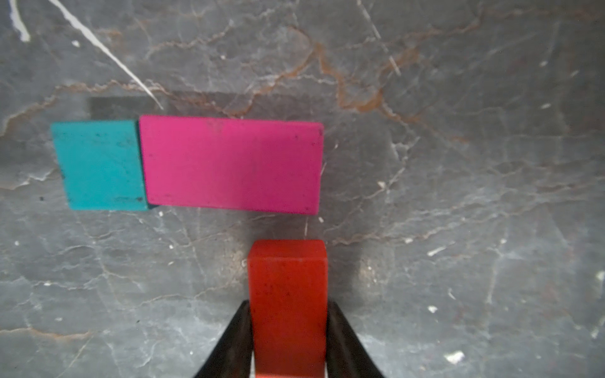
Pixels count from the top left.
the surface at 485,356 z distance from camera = 0.097m.
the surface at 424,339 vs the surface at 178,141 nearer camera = The surface at 178,141.
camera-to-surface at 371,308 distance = 0.095m.
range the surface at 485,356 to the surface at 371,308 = 0.058m.
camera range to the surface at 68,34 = 0.078m.
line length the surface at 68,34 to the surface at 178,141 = 0.060m.
